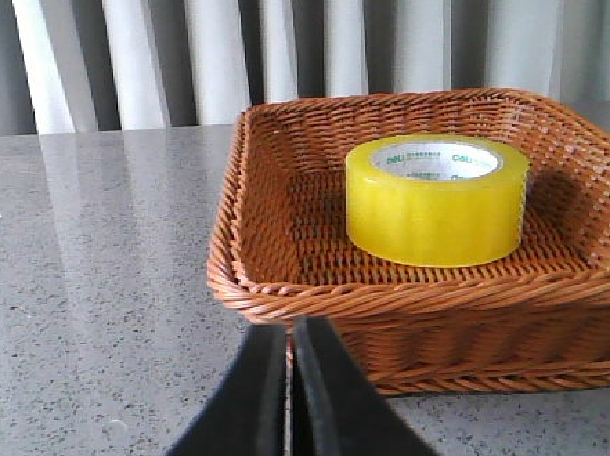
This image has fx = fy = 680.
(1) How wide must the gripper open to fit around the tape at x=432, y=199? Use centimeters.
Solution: 10.6 cm
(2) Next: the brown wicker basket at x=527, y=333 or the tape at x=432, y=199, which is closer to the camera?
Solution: The brown wicker basket
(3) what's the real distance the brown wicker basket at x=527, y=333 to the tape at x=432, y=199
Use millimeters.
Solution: 110 mm
